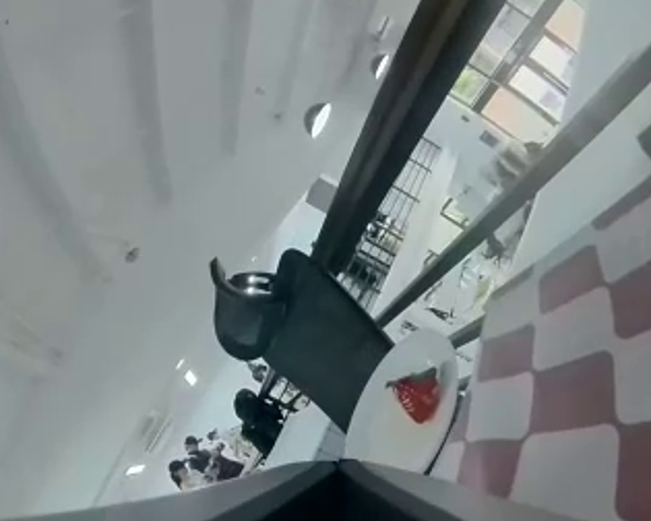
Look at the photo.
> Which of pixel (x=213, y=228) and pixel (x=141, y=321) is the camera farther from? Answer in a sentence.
Pixel (x=213, y=228) sits farther back.
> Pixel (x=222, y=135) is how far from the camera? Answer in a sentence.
I'd estimate 15.1 feet.
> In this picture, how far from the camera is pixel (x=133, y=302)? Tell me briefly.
Maybe 12.9 feet.
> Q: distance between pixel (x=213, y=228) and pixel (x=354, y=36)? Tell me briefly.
Straight line: 14.2 feet.
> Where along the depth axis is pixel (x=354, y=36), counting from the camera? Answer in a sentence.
The camera is 17.7 feet from pixel (x=354, y=36).
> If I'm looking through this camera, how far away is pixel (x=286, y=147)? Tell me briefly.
Somewhere near 18.6 feet.
